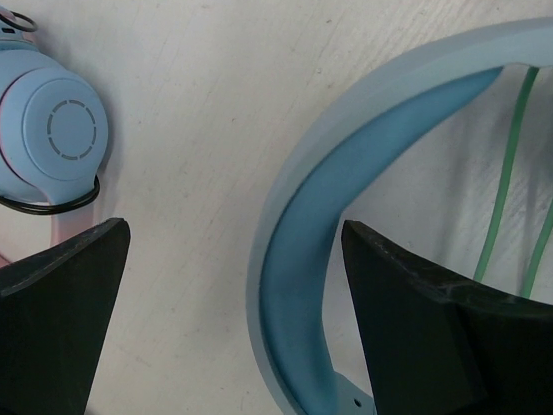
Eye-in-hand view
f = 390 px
Distance, please: fingertips to the headphones at (409, 95). 0.078 m
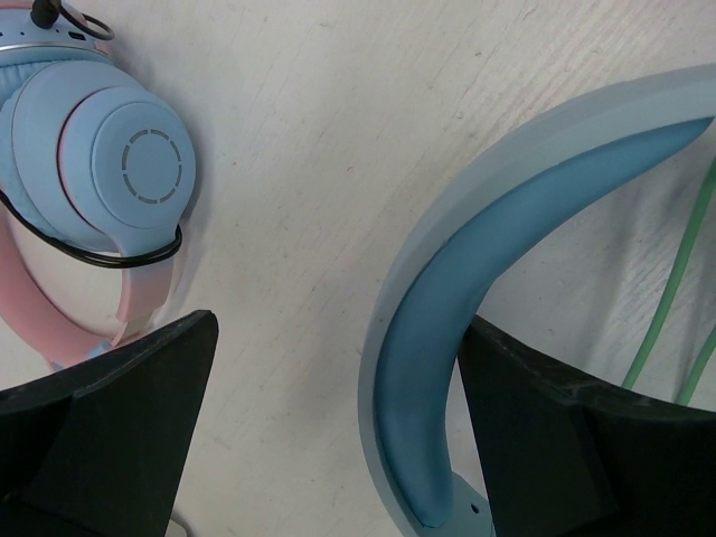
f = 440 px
Distance, please: fingertips to the headphones at (585, 148). 0.091 m
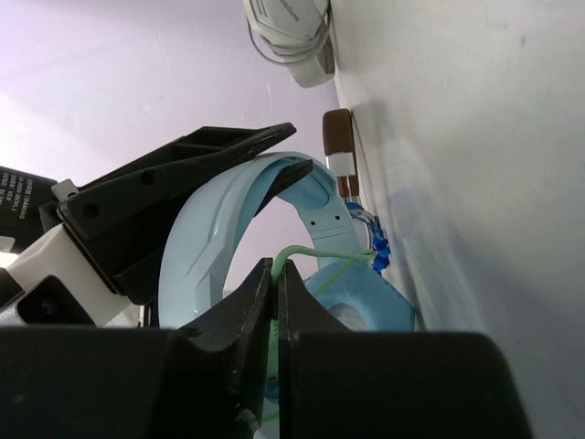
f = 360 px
Distance, please: fingertips to the padded blue earcup at (360, 288). 0.114 m
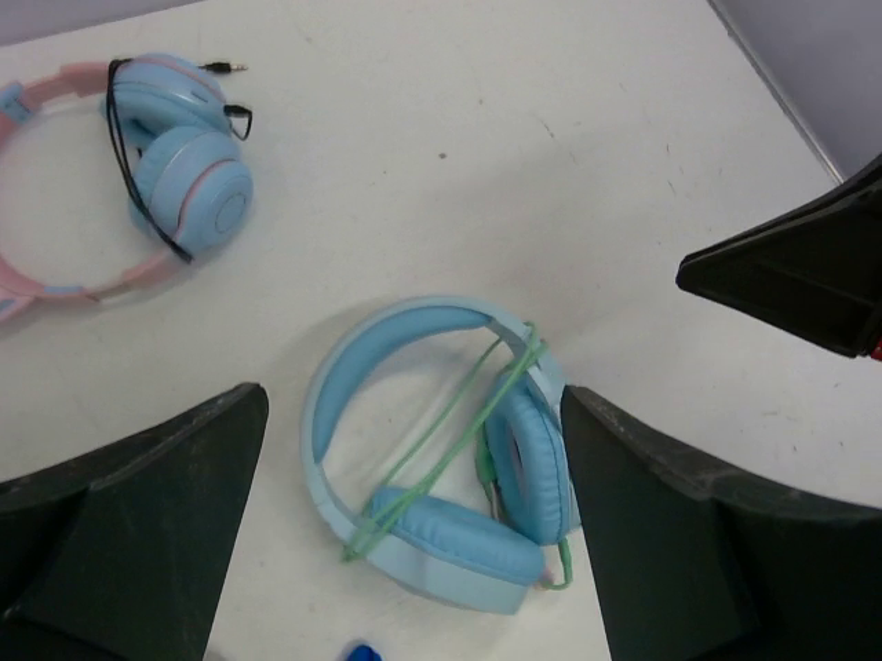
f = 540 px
Distance, please: fingertips to the light blue over-ear headphones at (195, 185). 0.276 m
